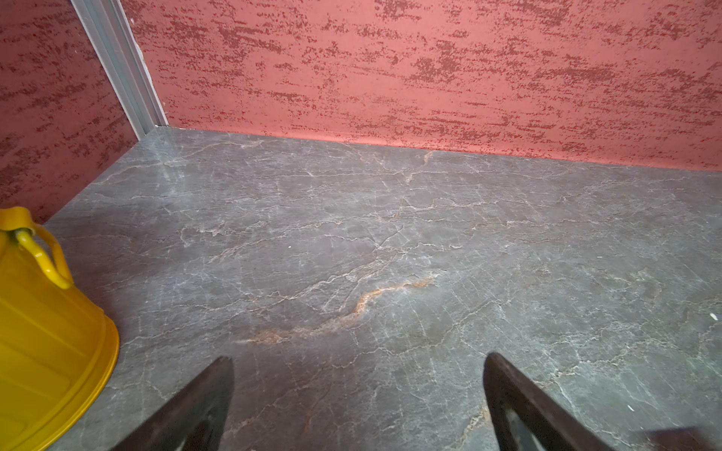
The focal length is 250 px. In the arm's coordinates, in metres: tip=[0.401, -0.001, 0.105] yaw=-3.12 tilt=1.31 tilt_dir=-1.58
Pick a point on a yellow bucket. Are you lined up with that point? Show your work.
Yellow bucket: pixel (58, 335)
Spot straight below the gripper: (342, 430)
Offset right in the image ~ -0.152 m
Offset up in the image ~ 0.025 m
Image right, in the arm's axes = (cos(yaw), sin(yaw)) = (cos(-3.12), sin(-3.12)) = (-1.000, -0.022)
Image up, in the arm's axes = (-sin(yaw), cos(yaw)) = (0.022, -1.000)
Move = offset right * image right + offset up * image up = -0.152 * (-1.000, -0.022) + 0.025 * (0.022, -1.000) = (0.153, -0.022) m
Goal = tip + move = (0.401, -0.001) + (0.153, -0.022) = (0.554, -0.023) m
Length of the move = sqrt(0.153**2 + (-0.022)**2) = 0.155 m
Lined up (within 0.02 m)? 0.155 >= 0.02, so no
